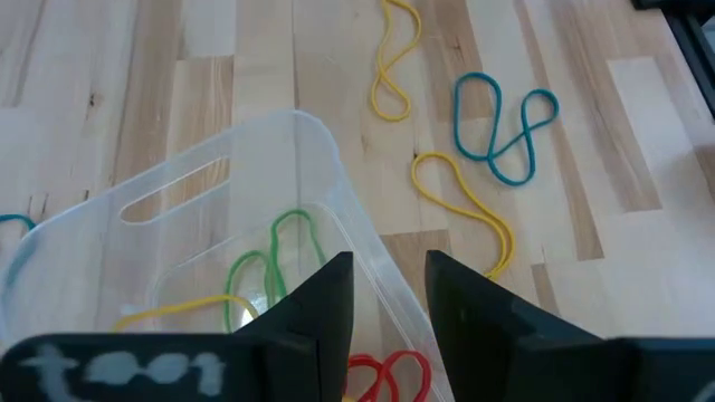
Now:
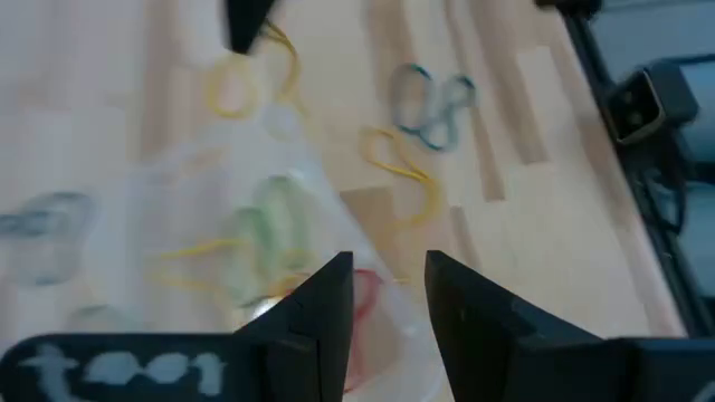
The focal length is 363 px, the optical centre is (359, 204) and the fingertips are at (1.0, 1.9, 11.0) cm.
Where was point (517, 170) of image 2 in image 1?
[618, 217]
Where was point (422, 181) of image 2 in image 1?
[492, 226]
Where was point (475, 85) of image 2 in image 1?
[558, 102]
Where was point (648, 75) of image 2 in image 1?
out of view
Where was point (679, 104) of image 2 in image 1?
out of view
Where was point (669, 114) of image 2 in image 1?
out of view
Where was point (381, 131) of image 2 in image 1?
[438, 155]
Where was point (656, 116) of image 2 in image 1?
out of view
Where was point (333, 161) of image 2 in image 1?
[373, 193]
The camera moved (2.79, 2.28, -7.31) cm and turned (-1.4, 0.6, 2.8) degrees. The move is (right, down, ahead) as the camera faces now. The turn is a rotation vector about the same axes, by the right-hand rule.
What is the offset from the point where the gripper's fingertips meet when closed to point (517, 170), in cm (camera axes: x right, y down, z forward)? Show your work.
In image 1: (618, 217)
Lens distortion: small
Corrected for the turn = (618, 217) rotated by (1.4, -0.6, -2.8) degrees = (612, 196)
Disparity in x = 612 - 517 = 95 px
Pixels from centre = 612 - 359 = 253 px
Depth = (focal length * move right - pixels from centre * move ahead) / disparity = (363 * 2.79 - 253 * (-7.31)) / 95 = (1012.77 - (-1849.43)) / 95 = 2862.2 / 95 = 30.1 cm
Right of the camera = (x - centre x) * depth / focal length = (517 - 359) * 30.1 / 363 = 13.1 cm
Down from the camera = (y - centre y) * depth / focal length = (170 - 204) * 30.1 / 363 = -2.8 cm
Offset = (right, down, depth) - fingertips = (13.1, -2.8, 30.1) - (1.0, 1.9, 11.0) = (12.1, -4.7, 19.1) cm
Would the fingertips close on that exact spot? no
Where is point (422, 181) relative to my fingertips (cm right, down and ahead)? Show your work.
In image 1: (492, 226)
Lens distortion: small
Corrected for the turn = (492, 226) rotated by (1.4, -0.6, -2.8) degrees = (488, 211)
Disparity in x = 488 - 422 = 66 px
Pixels from centre = 488 - 359 = 129 px
Depth = (focal length * move right - pixels from centre * move ahead) / disparity = (363 * 2.79 - 129 * (-7.31)) / 66 = (1012.77 - (-942.99)) / 66 = 1955.76 / 66 = 29.6 cm
Right of the camera = (x - centre x) * depth / focal length = (422 - 359) * 29.6 / 363 = 5.1 cm
Down from the camera = (y - centre y) * depth / focal length = (181 - 204) * 29.6 / 363 = -1.9 cm
Offset = (right, down, depth) - fingertips = (5.1, -1.9, 29.6) - (1.0, 1.9, 11.0) = (4.1, -3.8, 18.6) cm
Would the fingertips close on that exact spot? no
